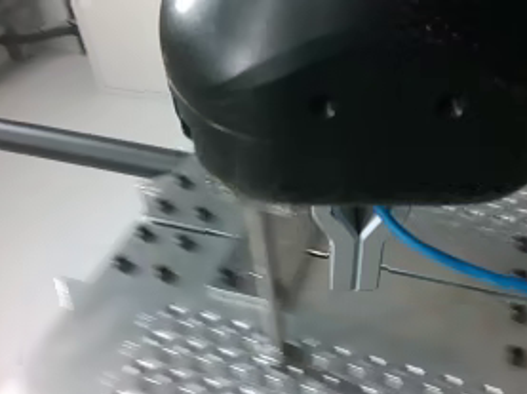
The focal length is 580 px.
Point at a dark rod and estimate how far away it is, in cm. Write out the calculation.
Position in the image: (143, 160)
Opposite edges: (37, 155), (43, 125)
Size in pixels = sqrt((43 - 37)^2 + (155 - 125)^2) = 31 px
True size: about 2.8 cm
Depth = focal length * true size / size in pixels = 580 * 2.8 / 31 = 52.4 cm
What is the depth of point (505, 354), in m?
0.31
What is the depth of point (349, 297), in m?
0.34
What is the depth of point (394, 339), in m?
0.32
